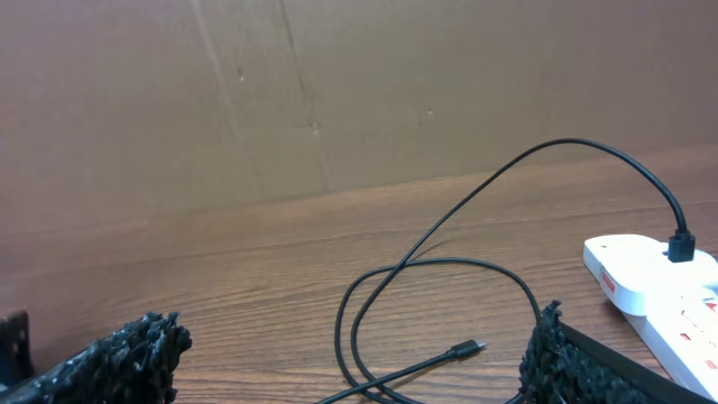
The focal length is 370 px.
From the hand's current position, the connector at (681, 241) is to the right.
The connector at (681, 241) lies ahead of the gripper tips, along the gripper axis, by 5.9 inches.
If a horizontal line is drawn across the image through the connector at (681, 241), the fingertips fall below it.
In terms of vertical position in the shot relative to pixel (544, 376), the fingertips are further up.
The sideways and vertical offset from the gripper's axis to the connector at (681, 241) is 9.1 inches to the right and 2.4 inches down.
